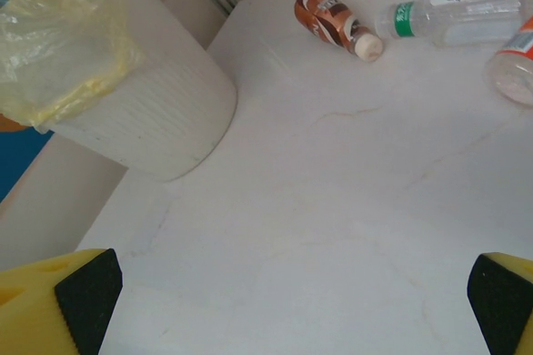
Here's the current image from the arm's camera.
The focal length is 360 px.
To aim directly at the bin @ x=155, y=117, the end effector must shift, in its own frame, down.
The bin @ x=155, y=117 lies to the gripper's left.
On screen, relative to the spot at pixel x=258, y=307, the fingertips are higher.
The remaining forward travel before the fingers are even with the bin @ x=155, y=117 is 36.6 centimeters.
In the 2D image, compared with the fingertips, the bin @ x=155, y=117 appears higher.
